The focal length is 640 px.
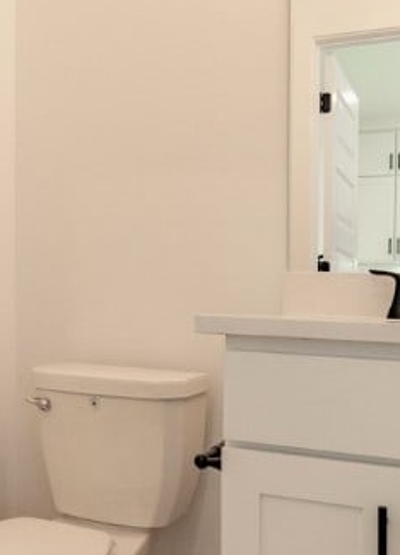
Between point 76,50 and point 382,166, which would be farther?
point 76,50

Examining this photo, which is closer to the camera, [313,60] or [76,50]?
[313,60]

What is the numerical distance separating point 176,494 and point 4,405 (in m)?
0.63

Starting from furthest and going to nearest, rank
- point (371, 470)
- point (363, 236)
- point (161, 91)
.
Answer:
1. point (161, 91)
2. point (363, 236)
3. point (371, 470)

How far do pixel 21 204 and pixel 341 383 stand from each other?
123cm

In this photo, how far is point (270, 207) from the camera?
1516mm

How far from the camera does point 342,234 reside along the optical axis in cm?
141

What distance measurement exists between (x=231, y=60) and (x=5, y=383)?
106 cm

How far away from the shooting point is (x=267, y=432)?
0.96 metres

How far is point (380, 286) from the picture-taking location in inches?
52.6

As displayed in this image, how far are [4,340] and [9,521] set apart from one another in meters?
0.59

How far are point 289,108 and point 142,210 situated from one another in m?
0.45

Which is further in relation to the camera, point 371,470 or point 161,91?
point 161,91

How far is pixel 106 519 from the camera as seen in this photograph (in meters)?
1.47

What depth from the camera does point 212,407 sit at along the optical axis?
5.11 feet

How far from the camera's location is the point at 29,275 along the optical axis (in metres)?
1.83

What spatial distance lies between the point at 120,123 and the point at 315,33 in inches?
21.6

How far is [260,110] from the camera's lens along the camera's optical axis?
5.05ft

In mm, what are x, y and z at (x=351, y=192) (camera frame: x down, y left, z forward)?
(-184, -333, 1407)

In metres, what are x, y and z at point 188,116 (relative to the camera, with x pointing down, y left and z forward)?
(-0.40, 0.03, 1.62)

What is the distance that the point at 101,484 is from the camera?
1472 millimetres

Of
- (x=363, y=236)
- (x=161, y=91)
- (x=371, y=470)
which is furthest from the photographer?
(x=161, y=91)

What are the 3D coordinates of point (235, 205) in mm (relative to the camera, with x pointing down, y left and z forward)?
(-170, -86, 1558)
